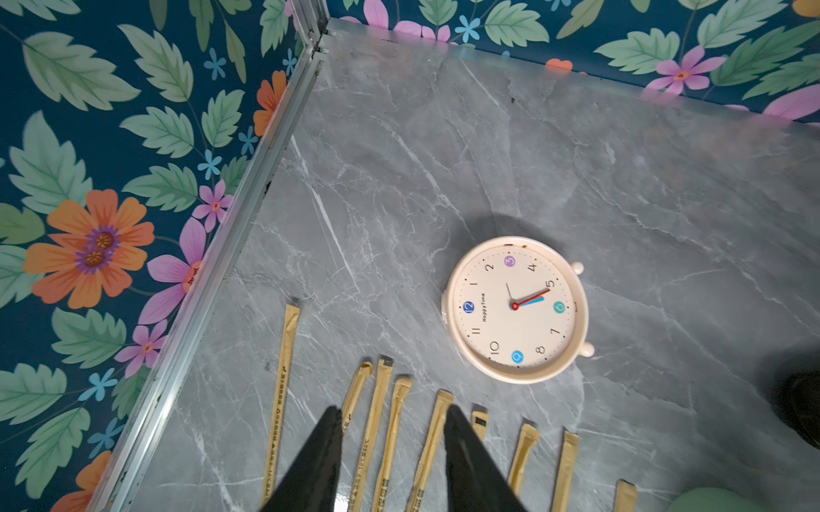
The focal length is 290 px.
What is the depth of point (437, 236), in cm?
31.6
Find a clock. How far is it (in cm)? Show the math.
Location: (513, 299)
Edges: (443, 319), (586, 301)
Size in pixels = √((586 − 443)² + (319 − 301)²) = 144 px
Physical size ≈ 12.9 cm
Depth = focal length × physical size ÷ size in pixels = 290 × 12.9 ÷ 144 = 26.0 cm
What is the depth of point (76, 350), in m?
0.27
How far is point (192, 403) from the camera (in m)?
0.29
